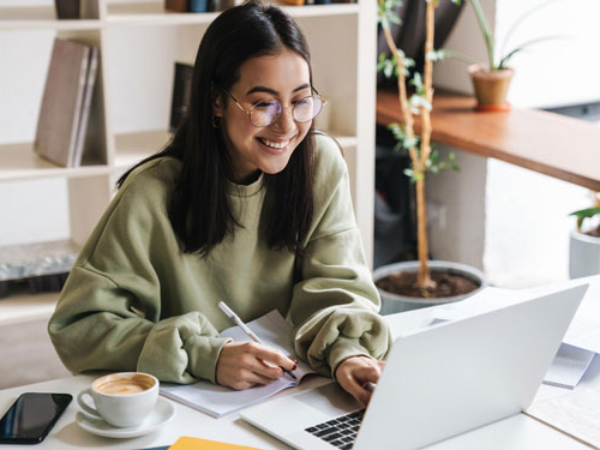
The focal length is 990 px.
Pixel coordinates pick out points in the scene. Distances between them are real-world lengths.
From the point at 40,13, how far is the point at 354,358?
1574mm

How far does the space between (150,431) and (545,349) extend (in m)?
0.52

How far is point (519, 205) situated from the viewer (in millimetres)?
3626

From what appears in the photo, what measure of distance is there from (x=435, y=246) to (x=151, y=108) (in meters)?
1.23

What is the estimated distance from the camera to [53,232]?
3.89 metres

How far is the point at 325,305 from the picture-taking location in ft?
5.27

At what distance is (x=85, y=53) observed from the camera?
8.20 ft

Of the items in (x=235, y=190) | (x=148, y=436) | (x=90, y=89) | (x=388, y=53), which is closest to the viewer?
(x=148, y=436)

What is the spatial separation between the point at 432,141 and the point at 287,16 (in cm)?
190

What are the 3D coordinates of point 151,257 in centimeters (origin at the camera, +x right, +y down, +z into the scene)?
(-23, 5, 158)

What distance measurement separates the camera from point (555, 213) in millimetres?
3755

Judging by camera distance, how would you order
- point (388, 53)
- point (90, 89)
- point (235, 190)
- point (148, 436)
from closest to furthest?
point (148, 436)
point (235, 190)
point (90, 89)
point (388, 53)

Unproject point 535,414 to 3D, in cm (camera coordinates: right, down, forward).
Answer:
(32, 26, 134)

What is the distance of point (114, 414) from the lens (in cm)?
126

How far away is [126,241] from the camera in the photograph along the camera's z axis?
1.52 metres

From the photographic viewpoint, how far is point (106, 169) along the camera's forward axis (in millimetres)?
2595

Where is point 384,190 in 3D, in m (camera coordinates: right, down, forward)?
(0.31, -0.13, 3.58)

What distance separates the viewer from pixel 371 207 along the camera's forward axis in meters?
2.89

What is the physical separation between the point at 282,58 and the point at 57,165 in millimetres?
1280

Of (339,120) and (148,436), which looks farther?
(339,120)

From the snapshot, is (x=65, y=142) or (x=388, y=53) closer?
(x=65, y=142)

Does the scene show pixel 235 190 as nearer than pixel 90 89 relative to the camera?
Yes

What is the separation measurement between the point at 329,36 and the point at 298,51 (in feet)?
4.44
